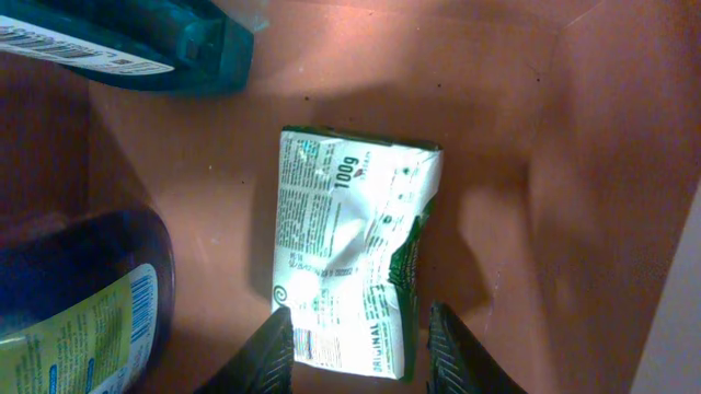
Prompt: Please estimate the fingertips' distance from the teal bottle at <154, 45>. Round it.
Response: Roughly 9 cm.

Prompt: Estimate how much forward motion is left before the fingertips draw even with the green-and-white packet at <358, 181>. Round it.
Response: Roughly 3 cm.

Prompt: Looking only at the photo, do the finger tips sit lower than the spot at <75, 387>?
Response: Nope.

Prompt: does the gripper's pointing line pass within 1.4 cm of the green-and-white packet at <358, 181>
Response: Nope.

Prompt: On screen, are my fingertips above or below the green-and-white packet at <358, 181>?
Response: Below.

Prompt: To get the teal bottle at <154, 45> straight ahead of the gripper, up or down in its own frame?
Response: Up.

